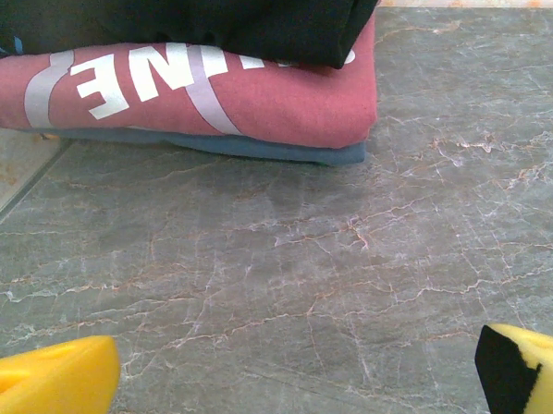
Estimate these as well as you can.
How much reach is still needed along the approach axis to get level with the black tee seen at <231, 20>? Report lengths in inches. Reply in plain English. Estimated 4.3 inches.
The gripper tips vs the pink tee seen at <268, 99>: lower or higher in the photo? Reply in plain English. The gripper tips are lower in the photo.
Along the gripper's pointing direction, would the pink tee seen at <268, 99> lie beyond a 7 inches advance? no
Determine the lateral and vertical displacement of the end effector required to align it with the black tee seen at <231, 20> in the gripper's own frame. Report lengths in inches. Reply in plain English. 1.1 inches to the left and 3.1 inches up should do it.
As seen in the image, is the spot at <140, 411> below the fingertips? Yes.
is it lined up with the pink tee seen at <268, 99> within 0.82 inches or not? no
